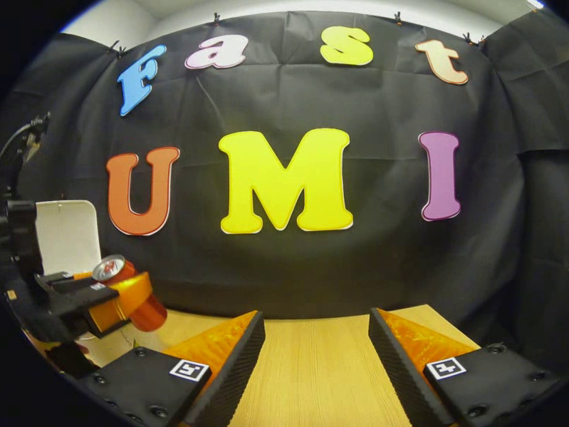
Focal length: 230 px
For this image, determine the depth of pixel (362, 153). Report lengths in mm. It's roughly 602 millimetres from the lens.
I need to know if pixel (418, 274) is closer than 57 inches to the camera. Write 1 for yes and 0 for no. 1
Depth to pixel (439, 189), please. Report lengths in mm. I'd say 572 millimetres.
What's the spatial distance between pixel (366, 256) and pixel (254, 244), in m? That's roughly 0.328 metres.
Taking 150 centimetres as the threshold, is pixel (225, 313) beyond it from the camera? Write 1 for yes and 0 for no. 0
